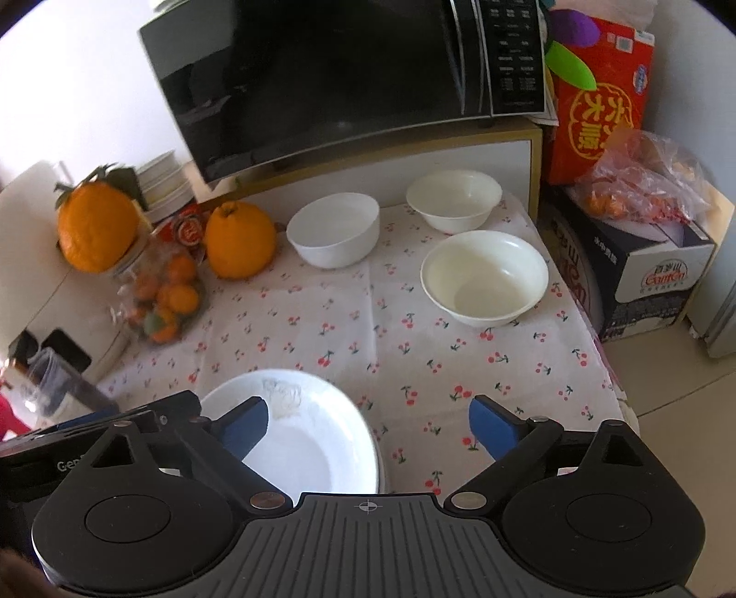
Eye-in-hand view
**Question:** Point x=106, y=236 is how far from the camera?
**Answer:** It's 10.3 in away.

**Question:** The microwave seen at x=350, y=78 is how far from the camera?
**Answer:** It's 12.2 in away.

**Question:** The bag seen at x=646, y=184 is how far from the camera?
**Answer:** It's 14.1 in away.

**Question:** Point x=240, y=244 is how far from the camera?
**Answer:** It's 14.9 in away.

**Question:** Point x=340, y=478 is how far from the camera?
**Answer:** It's 8.4 in away.

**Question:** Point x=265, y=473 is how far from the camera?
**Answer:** It's 9.2 in away.

